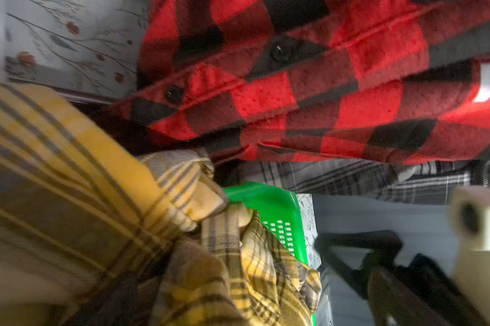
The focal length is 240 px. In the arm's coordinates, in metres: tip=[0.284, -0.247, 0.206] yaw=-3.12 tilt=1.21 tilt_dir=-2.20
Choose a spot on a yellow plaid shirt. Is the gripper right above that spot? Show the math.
Yellow plaid shirt: at (42, 213)
Where the gripper would land: (181, 273)
Offset right in the image ≈ -0.051 m
Offset up in the image ≈ 0.024 m
Image right, in the arm's axes = (cos(yaw), sin(yaw)) = (cos(-3.12), sin(-3.12)) = (-1.000, -0.022)
Image up, in the arm's axes = (-sin(yaw), cos(yaw)) = (0.022, -1.000)
Move = offset right · image right + offset up · image up = -0.051 · (-1.000, -0.022) + 0.024 · (0.022, -1.000) = (0.052, -0.023) m
New position = tip + move = (0.284, -0.247) + (0.052, -0.023) = (0.336, -0.270) m
Distance to move = √(0.052² + (-0.023)²) = 0.057 m
Lined up (within 0.02 m)? 0.057 ≥ 0.02, so no
